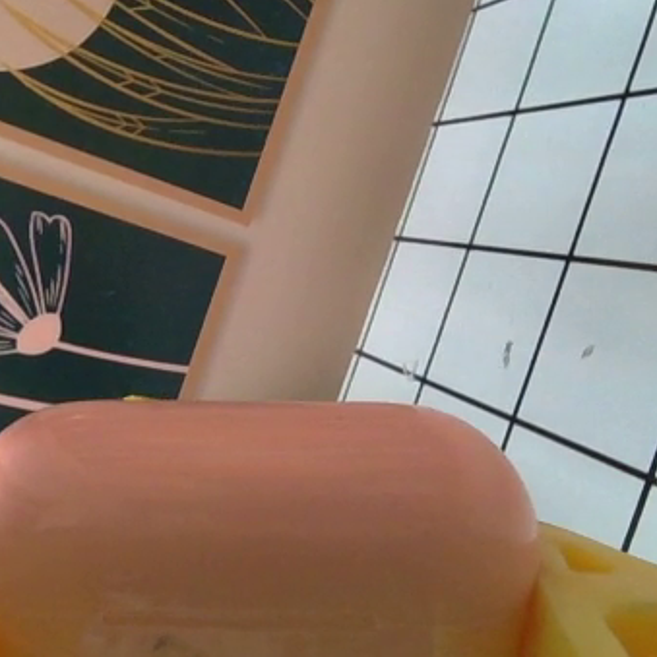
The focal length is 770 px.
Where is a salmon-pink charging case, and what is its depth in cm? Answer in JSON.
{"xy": [293, 578], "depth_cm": 6.9}
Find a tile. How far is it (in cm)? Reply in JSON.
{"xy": [621, 336], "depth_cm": 39.5}
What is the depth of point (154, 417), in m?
0.078
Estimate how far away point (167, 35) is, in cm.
64.8
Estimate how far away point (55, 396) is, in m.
0.657
